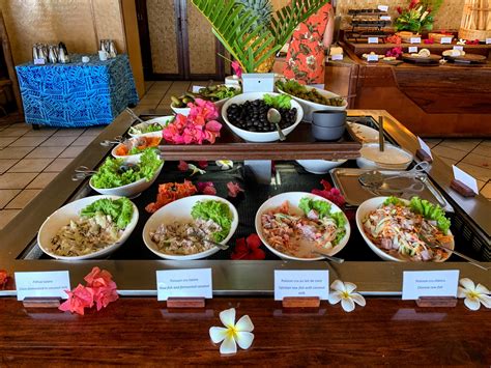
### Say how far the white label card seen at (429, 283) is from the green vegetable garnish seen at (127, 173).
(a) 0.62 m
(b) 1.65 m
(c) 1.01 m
c

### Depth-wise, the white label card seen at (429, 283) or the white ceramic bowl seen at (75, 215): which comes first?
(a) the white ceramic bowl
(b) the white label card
b

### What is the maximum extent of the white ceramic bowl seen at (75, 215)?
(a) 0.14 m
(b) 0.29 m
b

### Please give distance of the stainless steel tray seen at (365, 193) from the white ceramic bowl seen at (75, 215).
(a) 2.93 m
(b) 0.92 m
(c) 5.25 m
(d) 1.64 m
b

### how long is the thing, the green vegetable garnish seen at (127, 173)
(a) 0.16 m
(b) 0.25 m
b

